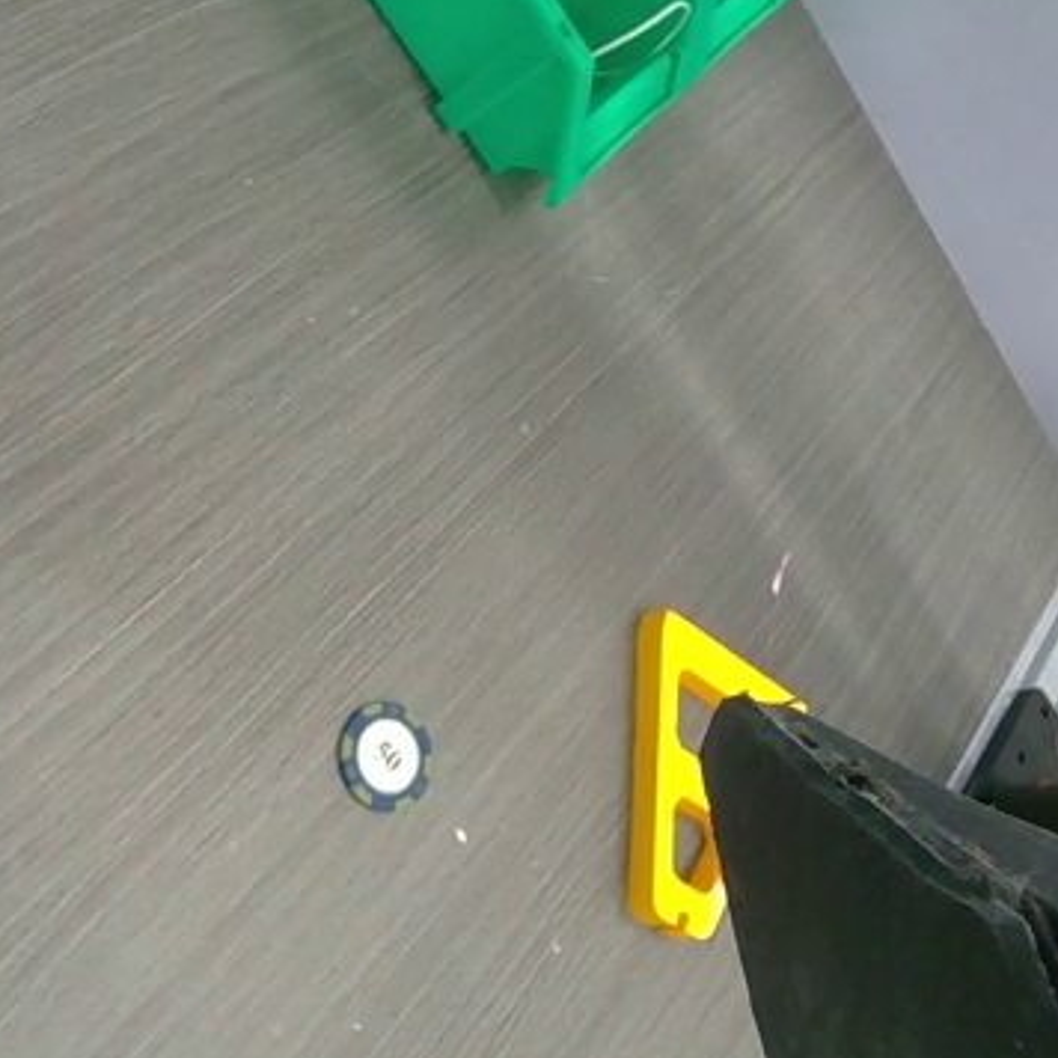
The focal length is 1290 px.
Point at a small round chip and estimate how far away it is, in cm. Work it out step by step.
Pixel: (384, 747)
Opposite edges: (386, 702), (386, 812)
Span in the image = 812 - 702 = 110 px
Actual span ≈ 4.0 cm
Distance from the camera = focal length × actual span / span in the image = 1290 × 4.0 / 110 = 46.9 cm
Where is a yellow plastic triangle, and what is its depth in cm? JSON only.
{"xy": [682, 661], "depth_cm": 55.0}
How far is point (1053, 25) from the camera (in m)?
0.721
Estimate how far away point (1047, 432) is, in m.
0.829
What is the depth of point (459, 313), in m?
0.540
